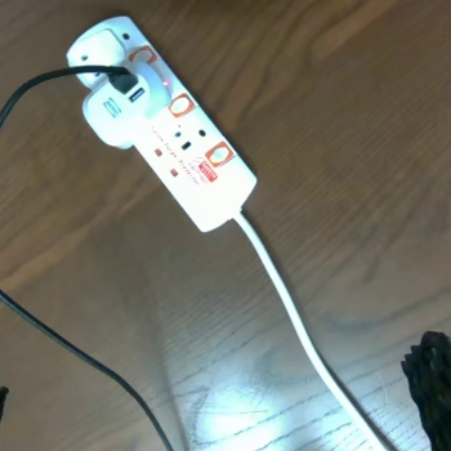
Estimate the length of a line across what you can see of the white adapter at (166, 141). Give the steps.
Actual size: about 20.4 cm
Edge pixels: (81, 36), (229, 220)
Apparent size = sqrt((229 - 81)^2 + (220 - 36)^2) = 236 px
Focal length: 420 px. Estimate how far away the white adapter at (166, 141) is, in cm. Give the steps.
Distance from the camera = focal length * actual size / apparent size = 420 * 20.4 / 236 = 36.3 cm
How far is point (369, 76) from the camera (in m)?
0.36
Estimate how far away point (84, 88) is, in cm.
39.2
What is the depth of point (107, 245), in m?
0.40
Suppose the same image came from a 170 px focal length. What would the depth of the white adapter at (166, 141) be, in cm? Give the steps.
Distance from the camera = focal length * actual size / apparent size = 170 * 20.4 / 236 = 14.7 cm
